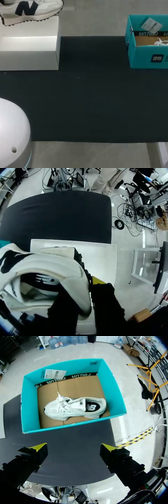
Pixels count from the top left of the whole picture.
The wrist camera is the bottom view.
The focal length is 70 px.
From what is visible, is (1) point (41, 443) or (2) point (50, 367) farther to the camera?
(1) point (41, 443)

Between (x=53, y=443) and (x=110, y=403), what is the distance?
367mm

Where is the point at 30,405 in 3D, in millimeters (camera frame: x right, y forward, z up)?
(-256, 286, 69)

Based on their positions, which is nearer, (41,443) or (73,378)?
(41,443)

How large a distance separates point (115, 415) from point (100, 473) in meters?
0.37

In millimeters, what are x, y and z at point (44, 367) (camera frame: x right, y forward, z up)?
(-170, 239, 240)

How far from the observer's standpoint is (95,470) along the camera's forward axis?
366mm

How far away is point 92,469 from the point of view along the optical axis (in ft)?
1.20

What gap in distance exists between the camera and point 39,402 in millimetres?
368

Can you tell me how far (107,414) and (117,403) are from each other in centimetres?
10.4

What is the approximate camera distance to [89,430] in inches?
15.08

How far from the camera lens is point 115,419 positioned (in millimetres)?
405

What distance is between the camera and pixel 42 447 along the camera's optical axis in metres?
0.08

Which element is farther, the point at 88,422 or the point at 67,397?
the point at 67,397

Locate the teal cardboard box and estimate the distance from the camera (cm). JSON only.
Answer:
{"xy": [28, 405], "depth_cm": 26.5}

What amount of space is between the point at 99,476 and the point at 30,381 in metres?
0.70

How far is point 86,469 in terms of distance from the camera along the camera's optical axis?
363 mm

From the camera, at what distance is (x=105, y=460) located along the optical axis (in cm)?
9.3
